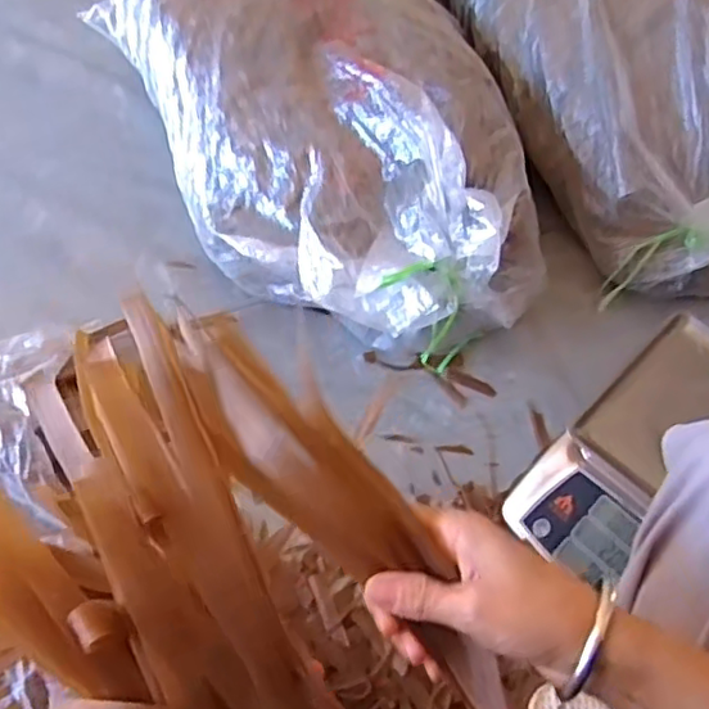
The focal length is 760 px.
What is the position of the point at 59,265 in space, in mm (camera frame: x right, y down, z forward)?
(-397, -122, 1047)

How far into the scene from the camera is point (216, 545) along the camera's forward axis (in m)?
0.40

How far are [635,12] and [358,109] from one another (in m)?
0.43

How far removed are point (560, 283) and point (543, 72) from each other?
1.016 feet

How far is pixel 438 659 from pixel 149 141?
3.304 ft

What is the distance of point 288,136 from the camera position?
37.12 inches

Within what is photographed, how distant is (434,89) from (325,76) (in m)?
0.15

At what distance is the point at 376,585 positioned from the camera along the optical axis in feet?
1.26

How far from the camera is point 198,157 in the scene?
0.98 meters

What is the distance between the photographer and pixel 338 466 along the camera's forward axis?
40.1 centimetres

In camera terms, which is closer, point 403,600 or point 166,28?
point 403,600

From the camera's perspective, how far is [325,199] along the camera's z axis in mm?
904

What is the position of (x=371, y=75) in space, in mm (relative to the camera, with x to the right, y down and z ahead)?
(23, -361, 964)

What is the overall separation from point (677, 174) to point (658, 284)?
157 millimetres

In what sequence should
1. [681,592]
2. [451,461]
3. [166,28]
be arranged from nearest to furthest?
1. [681,592]
2. [451,461]
3. [166,28]

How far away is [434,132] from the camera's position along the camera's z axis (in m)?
0.88

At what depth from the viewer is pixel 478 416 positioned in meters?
0.95

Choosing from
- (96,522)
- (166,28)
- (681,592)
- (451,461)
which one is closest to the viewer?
(96,522)

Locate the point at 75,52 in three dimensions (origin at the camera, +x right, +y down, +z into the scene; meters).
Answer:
(-0.473, -0.515, 1.296)

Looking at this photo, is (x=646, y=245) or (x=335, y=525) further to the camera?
(x=646, y=245)

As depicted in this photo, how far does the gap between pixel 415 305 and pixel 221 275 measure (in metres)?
0.33

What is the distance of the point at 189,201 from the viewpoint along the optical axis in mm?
1011

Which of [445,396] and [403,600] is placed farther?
[445,396]
